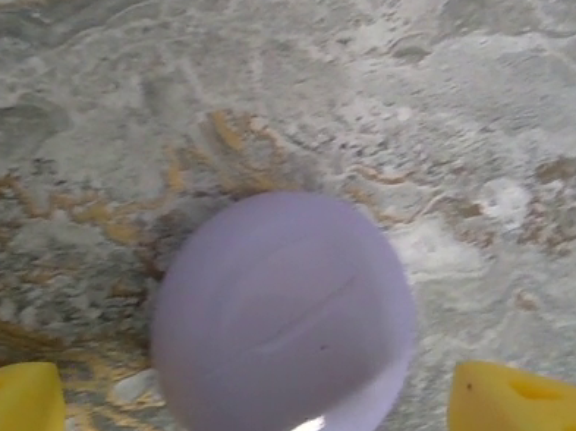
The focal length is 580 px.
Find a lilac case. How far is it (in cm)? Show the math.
Location: (283, 332)
Edges: (186, 430), (382, 233)
Apparent size = √((382 - 186)² + (430 - 233)²) = 278 px
Real size ≈ 4.8 cm
Depth = focal length × real size / apparent size = 580 × 4.8 / 278 = 10.0 cm
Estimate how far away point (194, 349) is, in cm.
8.9
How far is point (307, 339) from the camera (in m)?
0.095
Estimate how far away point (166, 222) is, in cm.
10.5
